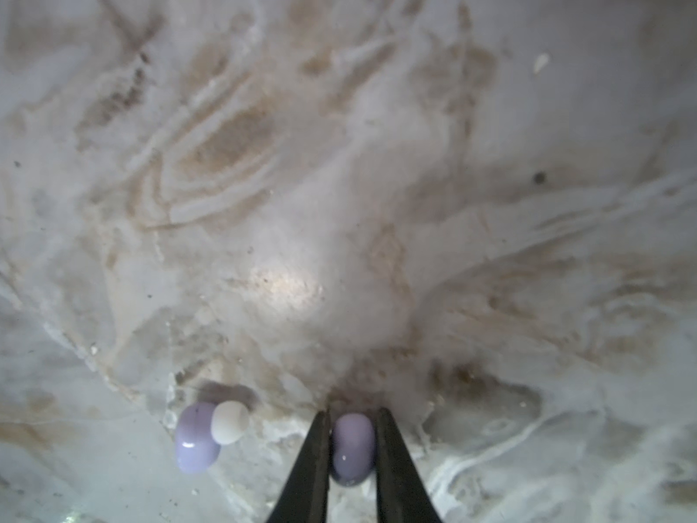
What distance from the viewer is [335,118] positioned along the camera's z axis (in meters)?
0.070

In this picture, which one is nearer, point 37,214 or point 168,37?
point 168,37

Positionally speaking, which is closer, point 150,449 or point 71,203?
point 71,203

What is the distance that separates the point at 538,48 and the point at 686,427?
10.4cm

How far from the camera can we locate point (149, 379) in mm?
107

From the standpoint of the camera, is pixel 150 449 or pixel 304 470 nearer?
pixel 304 470

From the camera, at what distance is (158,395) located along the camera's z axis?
0.109 metres

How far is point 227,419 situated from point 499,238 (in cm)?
9.6

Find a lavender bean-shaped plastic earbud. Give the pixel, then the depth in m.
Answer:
(352, 446), 0.084 m

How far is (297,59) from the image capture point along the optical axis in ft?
0.221

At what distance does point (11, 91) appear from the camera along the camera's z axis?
0.264 feet

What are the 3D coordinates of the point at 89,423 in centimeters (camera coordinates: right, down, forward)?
(-10.4, 6.1, 12.0)

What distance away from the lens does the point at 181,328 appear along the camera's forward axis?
0.319ft

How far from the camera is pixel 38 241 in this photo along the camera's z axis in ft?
0.312

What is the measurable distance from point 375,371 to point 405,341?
14 millimetres

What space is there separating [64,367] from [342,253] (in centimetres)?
11.6

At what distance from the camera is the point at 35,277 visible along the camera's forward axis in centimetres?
10.0

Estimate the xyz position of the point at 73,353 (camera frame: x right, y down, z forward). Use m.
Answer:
(-0.100, 0.031, 0.108)
